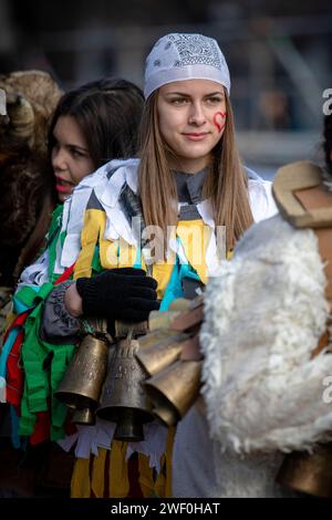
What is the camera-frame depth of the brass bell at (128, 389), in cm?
514.0
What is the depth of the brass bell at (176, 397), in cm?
364.2
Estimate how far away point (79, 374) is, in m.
5.186
